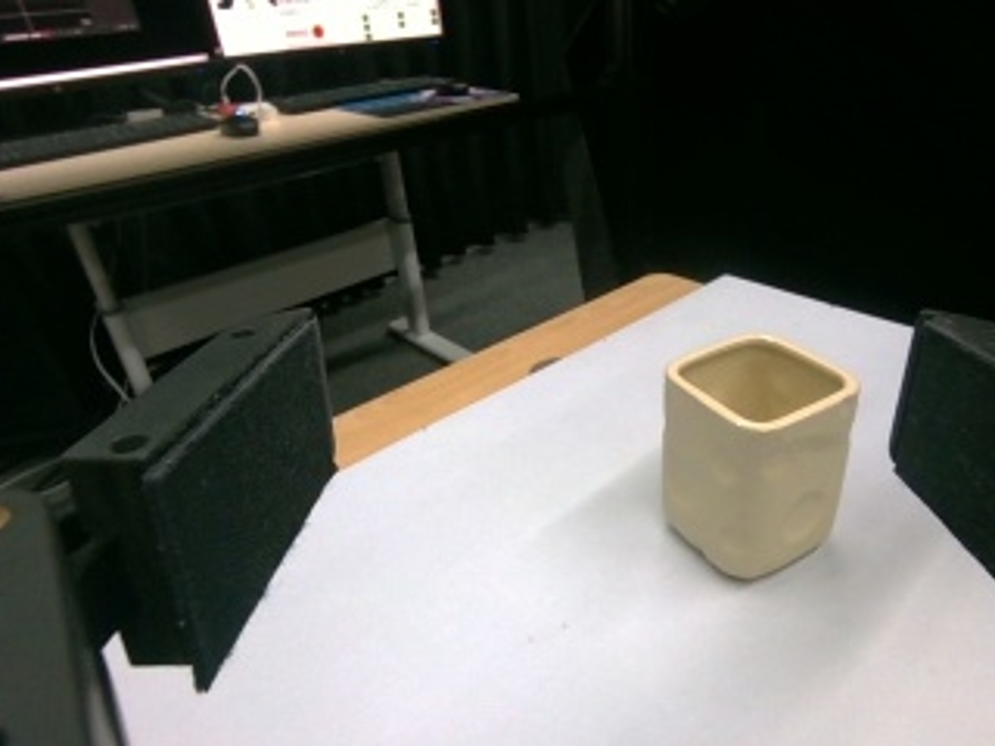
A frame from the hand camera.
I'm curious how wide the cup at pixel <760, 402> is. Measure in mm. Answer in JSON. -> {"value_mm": 94}
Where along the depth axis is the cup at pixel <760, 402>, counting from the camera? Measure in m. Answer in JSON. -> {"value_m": 0.409}
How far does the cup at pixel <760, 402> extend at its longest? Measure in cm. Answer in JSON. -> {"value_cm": 13.5}
